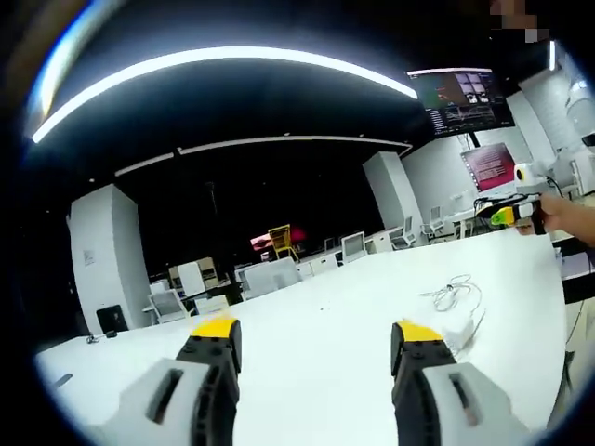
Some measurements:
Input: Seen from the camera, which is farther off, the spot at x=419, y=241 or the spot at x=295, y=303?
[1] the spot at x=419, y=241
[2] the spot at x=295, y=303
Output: 1
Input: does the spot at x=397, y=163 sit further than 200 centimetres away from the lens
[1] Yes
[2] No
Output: 1
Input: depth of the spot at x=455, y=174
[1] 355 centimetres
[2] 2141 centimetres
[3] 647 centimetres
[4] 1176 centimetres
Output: 1
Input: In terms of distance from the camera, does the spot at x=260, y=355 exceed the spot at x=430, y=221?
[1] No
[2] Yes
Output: 1
